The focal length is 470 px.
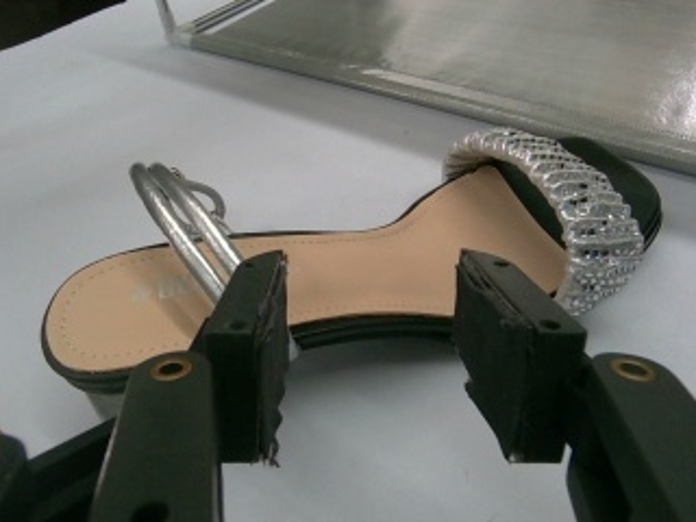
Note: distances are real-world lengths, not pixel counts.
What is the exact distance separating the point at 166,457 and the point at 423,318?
0.382ft

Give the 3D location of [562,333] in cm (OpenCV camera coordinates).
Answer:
(3.2, 1.1, 7.2)

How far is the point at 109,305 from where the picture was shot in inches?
5.67

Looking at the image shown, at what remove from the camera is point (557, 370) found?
7.4cm

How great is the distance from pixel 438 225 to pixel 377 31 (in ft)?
0.81

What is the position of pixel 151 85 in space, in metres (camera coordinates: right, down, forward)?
(-0.154, -0.136, 0.362)

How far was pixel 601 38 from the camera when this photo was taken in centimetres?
34.0

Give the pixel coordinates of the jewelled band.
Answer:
(568, 205)

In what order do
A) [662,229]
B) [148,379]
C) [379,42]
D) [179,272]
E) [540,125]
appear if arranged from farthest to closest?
[379,42]
[540,125]
[662,229]
[179,272]
[148,379]

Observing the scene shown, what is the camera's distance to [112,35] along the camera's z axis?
0.44 m

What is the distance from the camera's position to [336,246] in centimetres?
17.6

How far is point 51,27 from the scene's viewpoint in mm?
1144

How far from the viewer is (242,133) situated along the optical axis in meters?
0.30

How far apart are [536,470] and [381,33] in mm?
341

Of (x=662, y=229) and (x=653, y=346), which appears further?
(x=662, y=229)

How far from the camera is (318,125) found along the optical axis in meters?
0.30

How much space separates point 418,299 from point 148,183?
0.316 ft

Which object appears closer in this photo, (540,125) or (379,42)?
(540,125)

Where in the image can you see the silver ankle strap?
[181, 218]
